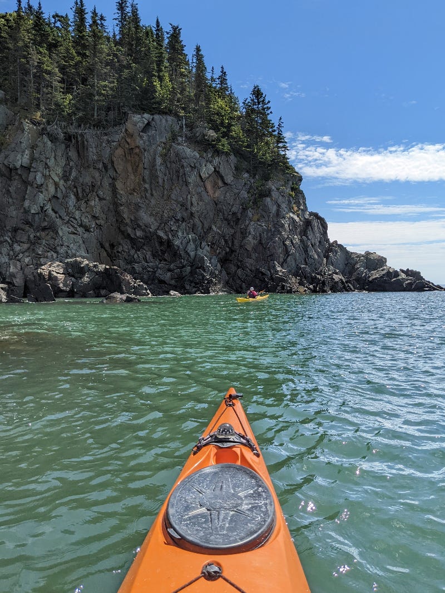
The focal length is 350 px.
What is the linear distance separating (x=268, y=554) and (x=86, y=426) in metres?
4.95

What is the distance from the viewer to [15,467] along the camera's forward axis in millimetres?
5500

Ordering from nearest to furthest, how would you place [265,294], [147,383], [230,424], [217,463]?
1. [217,463]
2. [230,424]
3. [147,383]
4. [265,294]

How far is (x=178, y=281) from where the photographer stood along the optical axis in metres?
55.8

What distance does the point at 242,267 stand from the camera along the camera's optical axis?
64.1 metres

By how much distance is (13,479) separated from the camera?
5168mm

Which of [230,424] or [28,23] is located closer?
[230,424]

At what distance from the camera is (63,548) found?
12.9 feet

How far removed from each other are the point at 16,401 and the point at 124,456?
394cm

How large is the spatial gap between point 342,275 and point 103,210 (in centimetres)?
4856

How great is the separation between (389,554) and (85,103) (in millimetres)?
74100

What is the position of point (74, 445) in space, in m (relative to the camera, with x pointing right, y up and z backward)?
(-2.64, -2.66, -6.25)

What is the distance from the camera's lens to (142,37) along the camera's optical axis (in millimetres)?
68750

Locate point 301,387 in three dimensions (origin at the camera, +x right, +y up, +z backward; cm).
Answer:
(219, -252, -966)

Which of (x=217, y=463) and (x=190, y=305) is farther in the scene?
(x=190, y=305)

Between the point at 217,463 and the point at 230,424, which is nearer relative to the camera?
the point at 217,463

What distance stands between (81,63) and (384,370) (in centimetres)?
7765

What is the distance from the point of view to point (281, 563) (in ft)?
10.0

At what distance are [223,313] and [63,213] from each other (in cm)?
4000

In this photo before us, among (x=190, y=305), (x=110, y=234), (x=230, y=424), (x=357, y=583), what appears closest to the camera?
(x=357, y=583)

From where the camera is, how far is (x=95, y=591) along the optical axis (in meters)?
3.39

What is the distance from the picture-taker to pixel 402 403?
8.38 meters

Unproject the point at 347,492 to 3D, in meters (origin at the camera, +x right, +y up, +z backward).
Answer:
(1.81, -2.84, -5.05)
